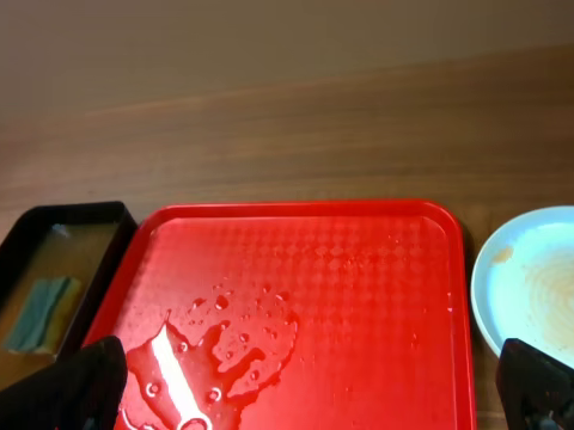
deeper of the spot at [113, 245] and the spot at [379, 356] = The spot at [113, 245]
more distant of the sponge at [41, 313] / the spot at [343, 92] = The spot at [343, 92]
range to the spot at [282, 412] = 35.5 cm
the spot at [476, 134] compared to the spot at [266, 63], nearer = The spot at [476, 134]
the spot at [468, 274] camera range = 38.4 cm
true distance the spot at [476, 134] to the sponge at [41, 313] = 58.0 cm
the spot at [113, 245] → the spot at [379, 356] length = 35.0 cm
